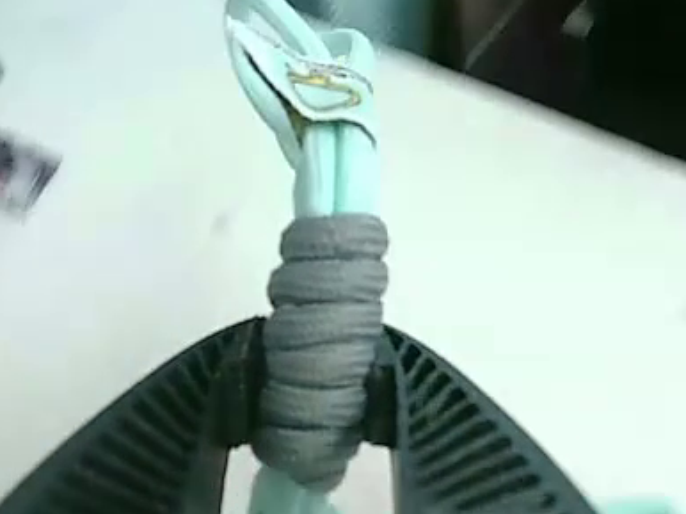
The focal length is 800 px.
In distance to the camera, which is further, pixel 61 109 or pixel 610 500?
pixel 61 109

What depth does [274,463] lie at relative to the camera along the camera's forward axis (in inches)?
5.18

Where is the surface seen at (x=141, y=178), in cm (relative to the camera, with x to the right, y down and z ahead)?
(-13.4, -5.2, 52.9)

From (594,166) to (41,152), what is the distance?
0.370 m

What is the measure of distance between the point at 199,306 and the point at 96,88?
22.3 centimetres

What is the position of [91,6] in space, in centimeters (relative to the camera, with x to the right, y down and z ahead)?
(-20.9, -20.8, 65.5)

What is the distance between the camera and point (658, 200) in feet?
1.611

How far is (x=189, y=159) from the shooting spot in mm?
539

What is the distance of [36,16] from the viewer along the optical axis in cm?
64.9

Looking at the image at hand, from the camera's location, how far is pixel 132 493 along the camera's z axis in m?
0.094

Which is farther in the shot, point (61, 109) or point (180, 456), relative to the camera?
point (61, 109)

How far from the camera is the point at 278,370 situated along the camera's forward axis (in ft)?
0.432

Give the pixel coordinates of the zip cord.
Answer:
[320,292]

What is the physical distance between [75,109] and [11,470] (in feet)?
0.893

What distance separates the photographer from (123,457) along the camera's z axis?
0.101m

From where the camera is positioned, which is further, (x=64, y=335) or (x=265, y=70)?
(x=64, y=335)

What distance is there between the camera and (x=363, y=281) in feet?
0.436

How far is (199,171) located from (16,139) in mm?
136
